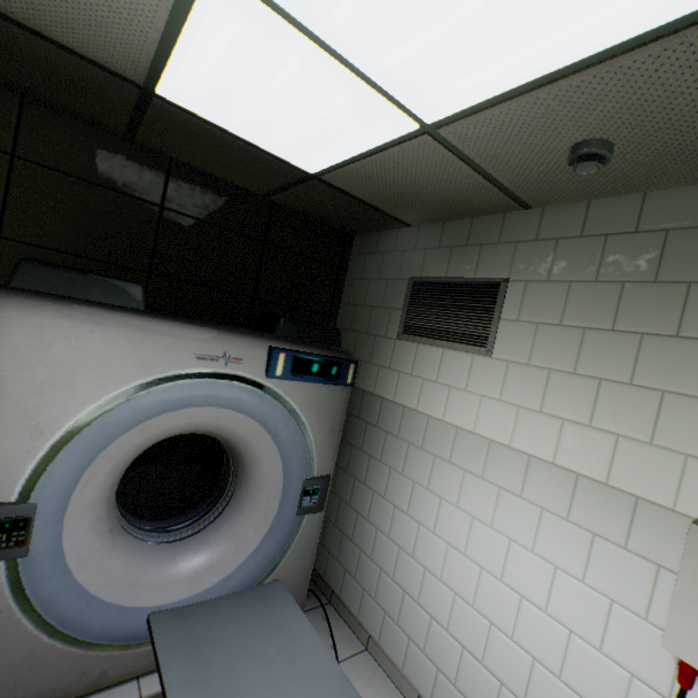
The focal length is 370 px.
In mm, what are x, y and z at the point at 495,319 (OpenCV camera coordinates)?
(941, -188, 2366)

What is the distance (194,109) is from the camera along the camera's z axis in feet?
6.34

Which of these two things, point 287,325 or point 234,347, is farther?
point 287,325

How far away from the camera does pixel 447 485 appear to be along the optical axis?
8.13 feet

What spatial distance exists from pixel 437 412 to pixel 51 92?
3.06 meters

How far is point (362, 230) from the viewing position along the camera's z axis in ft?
11.3

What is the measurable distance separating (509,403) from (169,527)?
2.41 meters

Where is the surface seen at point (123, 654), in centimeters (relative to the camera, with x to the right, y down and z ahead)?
(-128, 173, 208)

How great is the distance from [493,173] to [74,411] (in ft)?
7.94

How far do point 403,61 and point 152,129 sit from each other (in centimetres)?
174

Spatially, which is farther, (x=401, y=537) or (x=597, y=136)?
(x=401, y=537)

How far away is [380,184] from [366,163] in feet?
0.85

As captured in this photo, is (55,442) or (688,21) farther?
(55,442)

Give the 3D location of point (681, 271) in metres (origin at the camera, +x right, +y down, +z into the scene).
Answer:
(1.52, -0.35, 1.69)

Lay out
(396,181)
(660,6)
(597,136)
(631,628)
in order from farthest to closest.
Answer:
(396,181)
(631,628)
(597,136)
(660,6)

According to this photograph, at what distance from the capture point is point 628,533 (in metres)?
1.70

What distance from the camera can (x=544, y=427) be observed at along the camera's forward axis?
2.05 m

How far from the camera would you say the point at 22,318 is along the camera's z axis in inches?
63.6

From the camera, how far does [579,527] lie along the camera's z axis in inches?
73.0

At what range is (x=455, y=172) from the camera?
2018 millimetres

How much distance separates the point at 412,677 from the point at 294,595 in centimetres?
96

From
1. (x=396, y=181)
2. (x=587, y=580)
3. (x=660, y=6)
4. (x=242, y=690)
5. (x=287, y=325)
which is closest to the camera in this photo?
(x=660, y=6)

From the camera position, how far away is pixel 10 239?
2214mm
